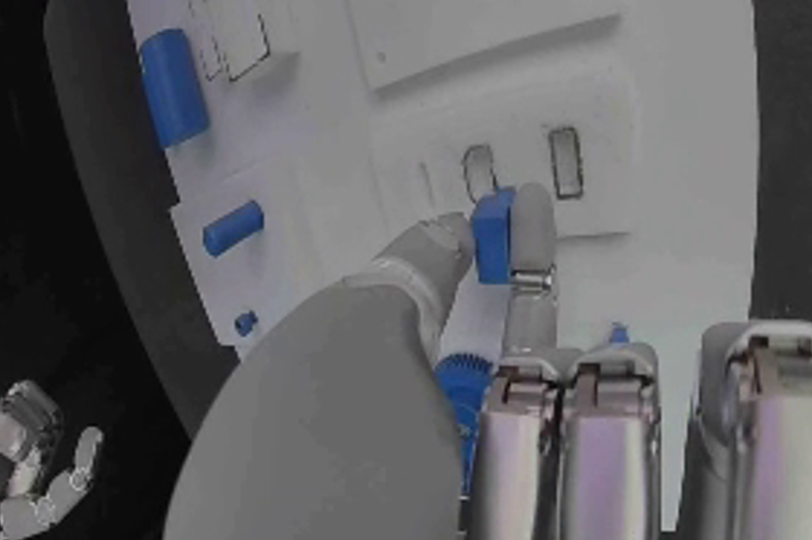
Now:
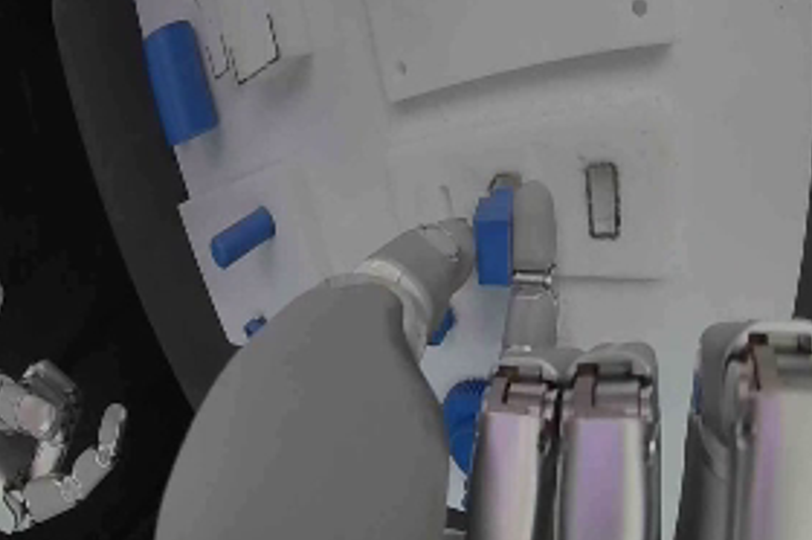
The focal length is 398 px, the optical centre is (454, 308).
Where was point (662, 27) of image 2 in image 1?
[610, 1]
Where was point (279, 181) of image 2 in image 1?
[268, 174]
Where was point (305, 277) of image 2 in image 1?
[294, 265]
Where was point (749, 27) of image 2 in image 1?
out of view
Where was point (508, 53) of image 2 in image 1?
[476, 37]
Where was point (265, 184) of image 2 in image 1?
[254, 179]
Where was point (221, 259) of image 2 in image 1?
[213, 248]
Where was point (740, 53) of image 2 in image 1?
[684, 21]
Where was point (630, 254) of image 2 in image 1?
[594, 211]
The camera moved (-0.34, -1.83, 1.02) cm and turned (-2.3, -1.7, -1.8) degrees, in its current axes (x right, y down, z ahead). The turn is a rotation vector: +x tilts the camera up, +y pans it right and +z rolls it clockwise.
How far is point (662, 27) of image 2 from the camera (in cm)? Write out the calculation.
In image 1: (610, 1)
Lens distortion: too large to triangulate
Depth ≈ 10.0 cm
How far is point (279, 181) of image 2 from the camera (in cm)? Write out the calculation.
In image 1: (268, 174)
Lens distortion: too large to triangulate
Depth ≈ 19.6 cm
